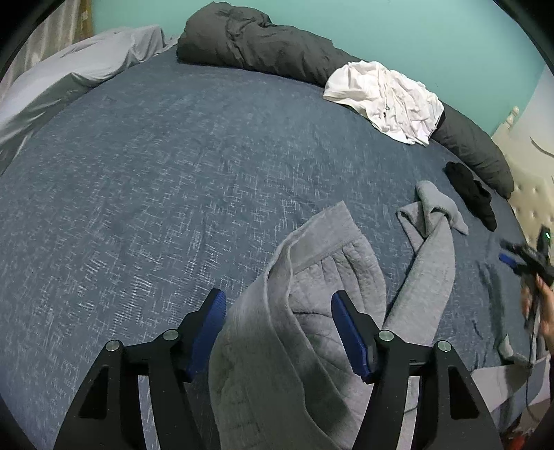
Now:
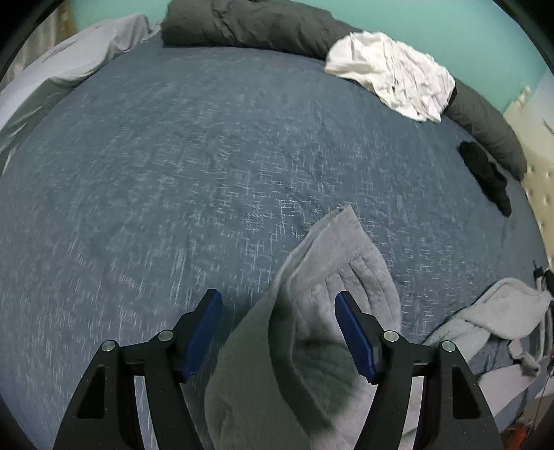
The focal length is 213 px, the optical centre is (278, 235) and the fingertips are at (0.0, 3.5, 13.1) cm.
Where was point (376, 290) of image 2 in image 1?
[365, 273]
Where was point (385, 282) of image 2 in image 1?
[373, 266]
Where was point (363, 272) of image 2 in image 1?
[353, 256]
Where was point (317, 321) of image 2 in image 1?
[315, 296]
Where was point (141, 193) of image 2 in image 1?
[163, 184]
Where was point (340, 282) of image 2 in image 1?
[333, 265]
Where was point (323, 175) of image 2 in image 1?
[319, 184]
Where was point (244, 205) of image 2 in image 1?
[253, 202]
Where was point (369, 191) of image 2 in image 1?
[358, 200]
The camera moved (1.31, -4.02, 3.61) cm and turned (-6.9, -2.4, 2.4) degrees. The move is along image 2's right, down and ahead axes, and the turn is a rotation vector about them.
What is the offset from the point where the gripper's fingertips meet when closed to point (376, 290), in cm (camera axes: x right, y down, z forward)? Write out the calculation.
In image 1: (365, 273)
Lens distortion: significant, but it mostly cancels in the depth
With the camera's turn undone = (365, 273) rotated by (6.9, 2.4, -2.4) degrees = (375, 244)
Parallax in y = 244 - 290 = -46 px
Pixels from centre = 244 - 235 = 9 px
Depth = (focal length · move down - pixels from centre · move ahead) / parallax = (213 · (-4.02) - 9 · 3.61) / (-46) = (-856.26 - 32.49) / (-46) = -888.75 / (-46) = 19.3 cm
Right of the camera ≈ 9.9 cm
Down from the camera ≈ 5.5 cm
Offset = (right, down, depth) - fingertips = (9.9, 5.5, 19.3) - (0.0, 3.5, 13.1) = (9.9, 2.0, 6.2) cm
Is that point where the fingertips would close? no
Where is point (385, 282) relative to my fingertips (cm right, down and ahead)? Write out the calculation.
In image 1: (373, 266)
Lens distortion: significant, but it mostly cancels in the depth
With the camera's turn undone = (373, 266) rotated by (6.9, 2.4, -2.4) degrees = (384, 236)
Parallax in y = 236 - 282 = -46 px
Pixels from centre = 236 - 235 = 1 px
Depth = (focal length · move down - pixels from centre · move ahead) / parallax = (213 · (-4.02) - 1 · 3.61) / (-46) = (-856.26 - 3.61) / (-46) = -859.87 / (-46) = 18.7 cm
Right of the camera ≈ 10.6 cm
Down from the camera ≈ 4.6 cm
Offset = (right, down, depth) - fingertips = (10.6, 4.6, 18.7) - (0.0, 3.5, 13.1) = (10.6, 1.1, 5.6) cm
Is that point where the fingertips would close? no
